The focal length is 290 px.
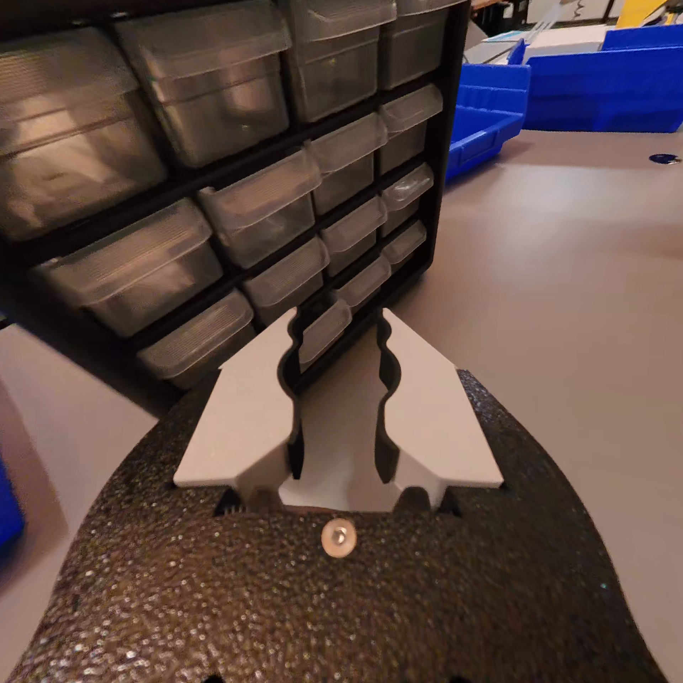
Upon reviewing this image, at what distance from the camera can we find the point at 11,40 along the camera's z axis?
2.59 inches

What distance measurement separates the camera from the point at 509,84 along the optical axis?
1.367 ft

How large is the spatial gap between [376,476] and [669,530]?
153mm

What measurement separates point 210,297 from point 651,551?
0.835 ft

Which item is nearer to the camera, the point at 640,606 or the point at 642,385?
the point at 640,606

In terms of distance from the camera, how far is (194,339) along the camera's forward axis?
0.138 metres

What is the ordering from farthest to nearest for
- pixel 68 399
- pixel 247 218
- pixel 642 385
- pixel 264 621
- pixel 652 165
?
pixel 652 165 > pixel 68 399 > pixel 642 385 > pixel 247 218 > pixel 264 621

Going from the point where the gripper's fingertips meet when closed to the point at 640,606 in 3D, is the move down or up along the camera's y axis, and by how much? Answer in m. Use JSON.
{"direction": "down", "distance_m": 0.137}

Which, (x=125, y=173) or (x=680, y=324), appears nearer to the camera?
(x=125, y=173)

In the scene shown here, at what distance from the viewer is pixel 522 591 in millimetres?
44

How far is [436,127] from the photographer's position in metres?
0.203

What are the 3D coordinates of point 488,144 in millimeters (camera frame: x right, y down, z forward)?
(211, -282, 412)

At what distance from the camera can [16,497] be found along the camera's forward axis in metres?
0.203

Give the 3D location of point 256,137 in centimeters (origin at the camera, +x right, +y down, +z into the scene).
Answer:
(-3.7, -8.8, 12.3)

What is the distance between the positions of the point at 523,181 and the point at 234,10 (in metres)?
0.442

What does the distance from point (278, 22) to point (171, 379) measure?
152 mm

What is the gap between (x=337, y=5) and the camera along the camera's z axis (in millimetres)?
111

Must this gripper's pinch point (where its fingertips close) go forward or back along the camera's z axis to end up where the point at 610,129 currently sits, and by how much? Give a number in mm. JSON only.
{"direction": "forward", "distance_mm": 325}

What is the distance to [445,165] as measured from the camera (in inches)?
8.74

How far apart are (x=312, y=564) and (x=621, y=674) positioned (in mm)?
44

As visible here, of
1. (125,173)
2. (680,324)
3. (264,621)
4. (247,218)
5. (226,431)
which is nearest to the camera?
(264,621)

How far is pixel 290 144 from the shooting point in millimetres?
132

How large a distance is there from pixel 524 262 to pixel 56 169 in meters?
0.345

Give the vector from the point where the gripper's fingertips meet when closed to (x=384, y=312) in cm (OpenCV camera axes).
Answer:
(1.9, 0.2, -2.6)

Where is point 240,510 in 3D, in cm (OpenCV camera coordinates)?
(-2.3, 3.9, 6.6)

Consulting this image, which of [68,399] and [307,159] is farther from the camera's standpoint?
[68,399]

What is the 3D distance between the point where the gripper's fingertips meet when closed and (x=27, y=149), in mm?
119
